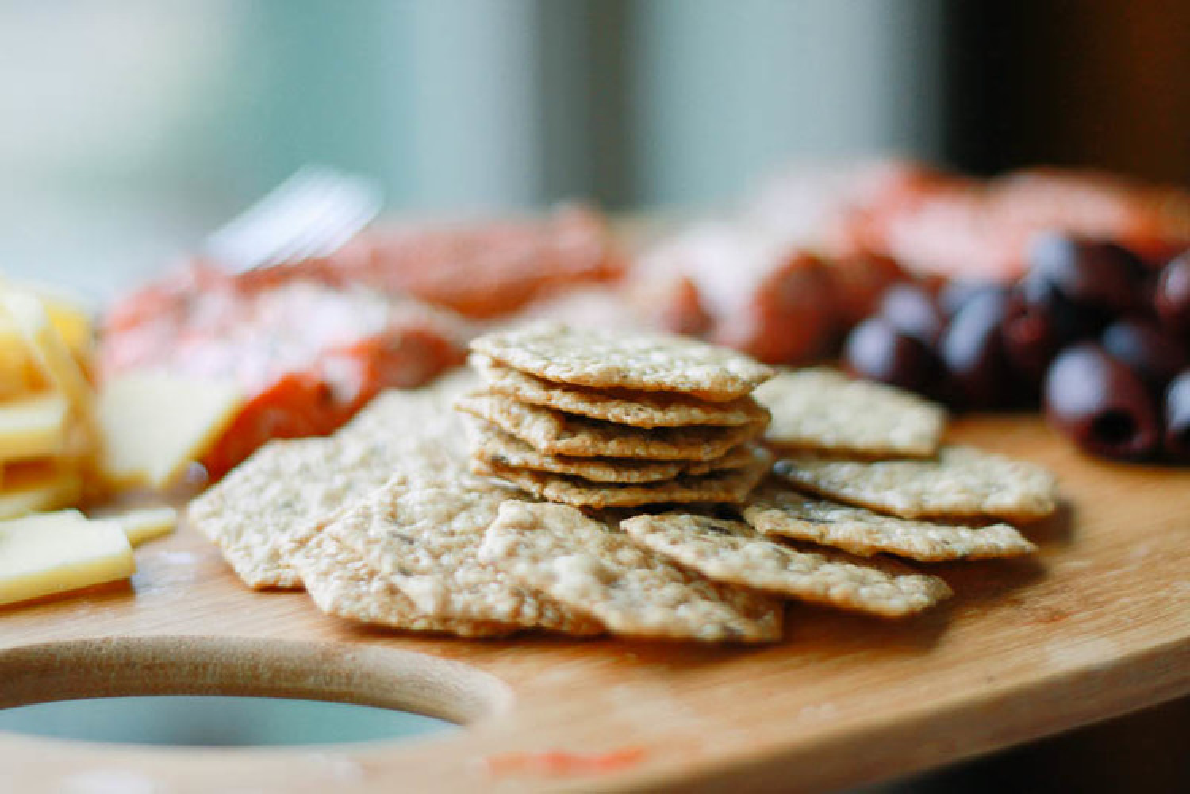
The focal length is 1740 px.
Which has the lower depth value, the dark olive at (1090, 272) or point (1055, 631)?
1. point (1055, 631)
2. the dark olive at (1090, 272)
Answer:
1. point (1055, 631)
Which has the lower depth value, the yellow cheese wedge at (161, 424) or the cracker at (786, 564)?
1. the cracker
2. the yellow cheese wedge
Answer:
1. the cracker
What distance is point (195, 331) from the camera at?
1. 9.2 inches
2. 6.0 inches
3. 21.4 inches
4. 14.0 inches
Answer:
4. 14.0 inches
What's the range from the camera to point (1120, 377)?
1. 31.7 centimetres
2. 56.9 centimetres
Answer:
1. 31.7 centimetres
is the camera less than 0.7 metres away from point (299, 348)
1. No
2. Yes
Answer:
2. Yes
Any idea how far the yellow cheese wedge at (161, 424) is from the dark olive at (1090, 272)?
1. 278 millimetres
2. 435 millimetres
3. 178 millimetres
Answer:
3. 178 millimetres
